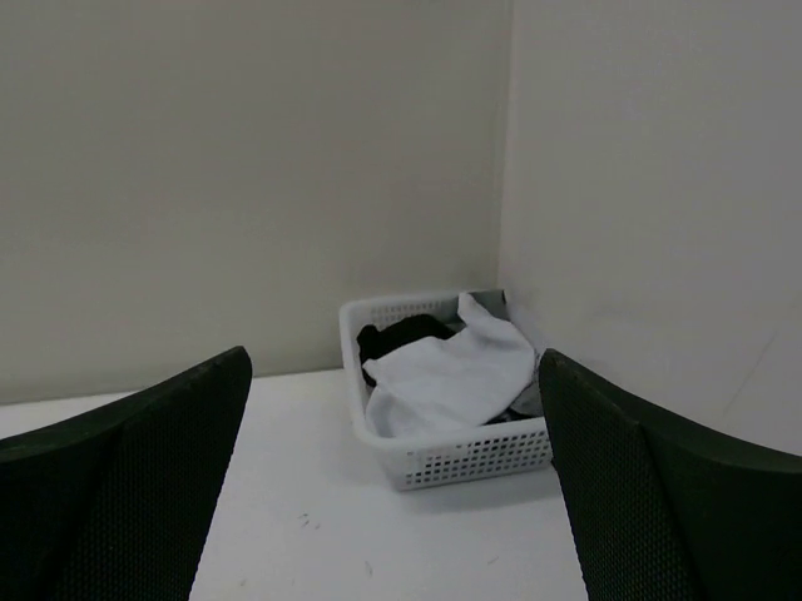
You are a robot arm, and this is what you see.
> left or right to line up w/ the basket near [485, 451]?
Right
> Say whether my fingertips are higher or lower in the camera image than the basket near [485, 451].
Higher
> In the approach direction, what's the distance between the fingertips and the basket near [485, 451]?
About 132 mm
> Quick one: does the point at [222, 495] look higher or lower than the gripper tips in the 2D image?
Lower
